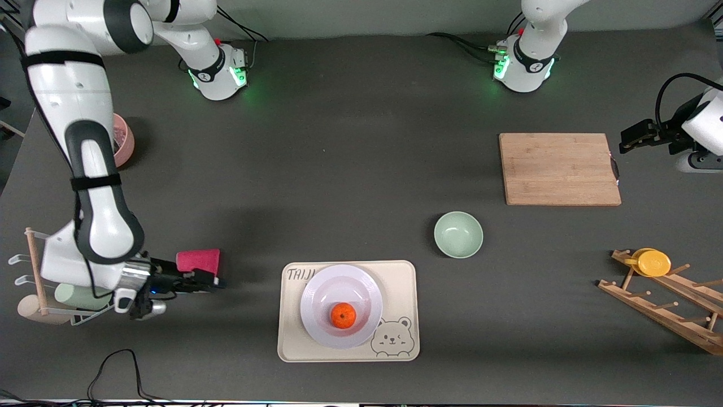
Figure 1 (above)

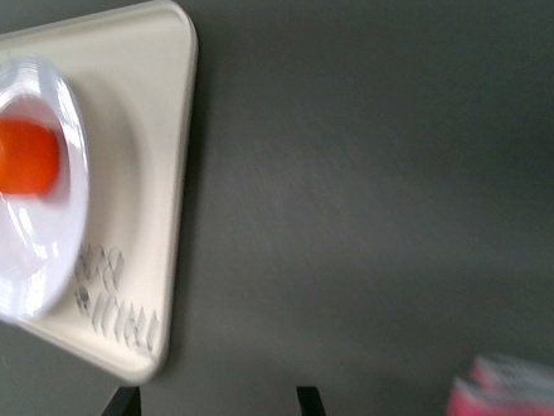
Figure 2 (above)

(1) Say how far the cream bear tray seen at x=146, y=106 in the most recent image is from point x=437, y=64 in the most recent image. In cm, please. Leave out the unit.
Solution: 20.5
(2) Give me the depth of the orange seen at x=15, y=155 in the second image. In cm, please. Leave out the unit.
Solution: 37.4
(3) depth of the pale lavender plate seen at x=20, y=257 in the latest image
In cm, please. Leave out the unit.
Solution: 44.8
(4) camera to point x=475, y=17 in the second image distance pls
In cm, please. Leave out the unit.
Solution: 23.7
